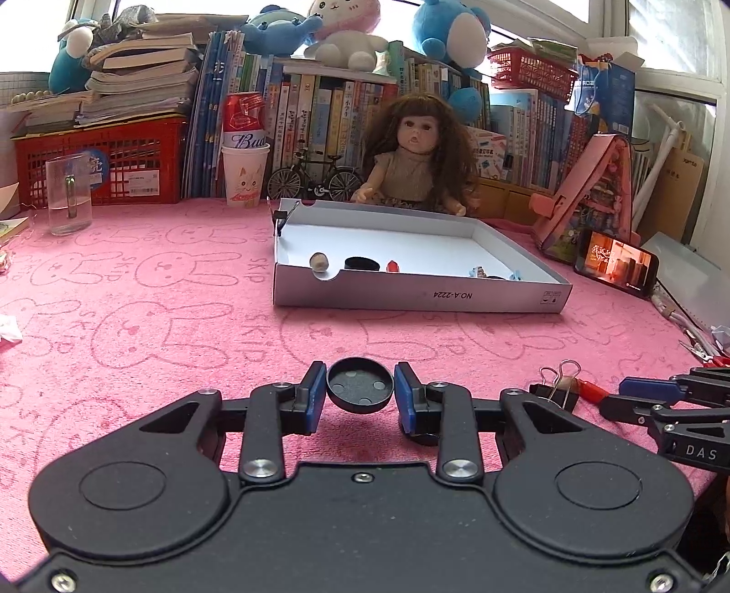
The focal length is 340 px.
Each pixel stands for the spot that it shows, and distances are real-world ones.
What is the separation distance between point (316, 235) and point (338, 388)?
29.0 centimetres

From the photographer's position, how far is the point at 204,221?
42.8 cm

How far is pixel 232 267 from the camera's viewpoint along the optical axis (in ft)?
1.013

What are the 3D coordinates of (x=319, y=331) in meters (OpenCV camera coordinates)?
(-0.030, 0.031, 0.238)

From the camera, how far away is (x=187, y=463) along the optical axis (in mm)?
55

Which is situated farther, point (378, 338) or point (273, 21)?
point (273, 21)

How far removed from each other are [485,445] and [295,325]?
5.96 inches

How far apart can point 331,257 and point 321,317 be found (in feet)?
0.381

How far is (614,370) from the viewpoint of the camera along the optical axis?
24.2 cm

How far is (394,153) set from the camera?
52.4 centimetres

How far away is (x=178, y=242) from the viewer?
345 mm

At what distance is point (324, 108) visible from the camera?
0.559 metres

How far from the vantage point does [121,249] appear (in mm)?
305

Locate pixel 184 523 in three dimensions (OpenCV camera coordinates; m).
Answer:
(-0.029, 0.039, 0.040)

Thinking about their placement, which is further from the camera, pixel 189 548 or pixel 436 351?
pixel 436 351

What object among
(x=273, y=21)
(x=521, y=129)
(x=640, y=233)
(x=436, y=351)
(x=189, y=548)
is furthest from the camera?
(x=640, y=233)

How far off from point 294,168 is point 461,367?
46.6 centimetres

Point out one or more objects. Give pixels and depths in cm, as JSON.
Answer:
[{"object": "cap", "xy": [361, 384], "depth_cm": 15.8}]
